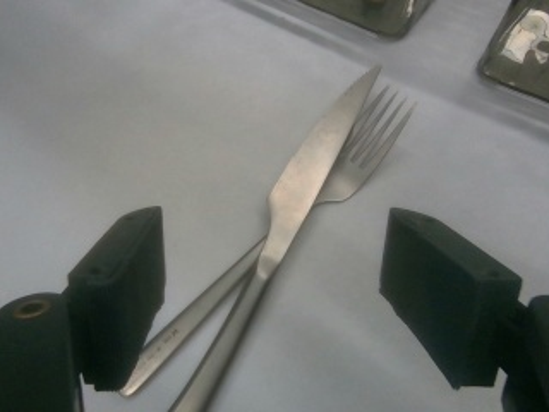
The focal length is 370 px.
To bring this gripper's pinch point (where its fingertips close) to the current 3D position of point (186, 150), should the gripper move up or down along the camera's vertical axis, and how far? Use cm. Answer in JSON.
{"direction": "up", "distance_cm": 4.1}

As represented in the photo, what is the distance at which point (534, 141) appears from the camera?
0.198 meters

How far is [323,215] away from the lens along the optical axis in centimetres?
19.0

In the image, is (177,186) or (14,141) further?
(14,141)

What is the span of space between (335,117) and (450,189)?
6.6 centimetres

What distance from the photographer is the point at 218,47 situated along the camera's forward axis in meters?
0.241

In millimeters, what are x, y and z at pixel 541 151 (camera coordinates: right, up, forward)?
(130, 26, 195)

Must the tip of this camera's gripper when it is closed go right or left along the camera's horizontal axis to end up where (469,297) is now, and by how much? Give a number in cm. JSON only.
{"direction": "right", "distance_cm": 3.8}

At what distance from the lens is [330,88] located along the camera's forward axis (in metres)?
0.221

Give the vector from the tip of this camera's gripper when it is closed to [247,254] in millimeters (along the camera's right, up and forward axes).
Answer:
(-11, -15, 69)

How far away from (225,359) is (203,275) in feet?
0.135

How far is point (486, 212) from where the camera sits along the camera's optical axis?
18.5cm

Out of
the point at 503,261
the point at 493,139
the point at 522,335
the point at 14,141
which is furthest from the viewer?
the point at 14,141

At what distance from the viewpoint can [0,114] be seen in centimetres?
23.4

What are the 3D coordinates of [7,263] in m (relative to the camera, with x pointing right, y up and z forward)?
(-0.147, -0.032, 0.191)

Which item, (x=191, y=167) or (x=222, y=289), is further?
(x=191, y=167)

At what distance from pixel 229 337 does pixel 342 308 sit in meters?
0.053

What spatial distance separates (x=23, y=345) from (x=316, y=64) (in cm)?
21.5

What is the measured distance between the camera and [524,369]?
0.216ft

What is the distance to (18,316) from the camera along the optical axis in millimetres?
60

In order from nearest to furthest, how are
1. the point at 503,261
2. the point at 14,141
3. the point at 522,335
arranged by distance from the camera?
the point at 522,335, the point at 503,261, the point at 14,141

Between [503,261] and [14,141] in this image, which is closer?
[503,261]

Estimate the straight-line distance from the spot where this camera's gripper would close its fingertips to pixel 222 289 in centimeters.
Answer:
7.5

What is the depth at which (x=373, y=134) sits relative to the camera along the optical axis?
7.98 inches

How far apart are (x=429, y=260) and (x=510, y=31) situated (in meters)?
0.160

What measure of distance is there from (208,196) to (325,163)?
0.208 ft

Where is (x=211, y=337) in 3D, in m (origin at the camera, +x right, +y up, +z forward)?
(-0.029, -0.061, 0.170)
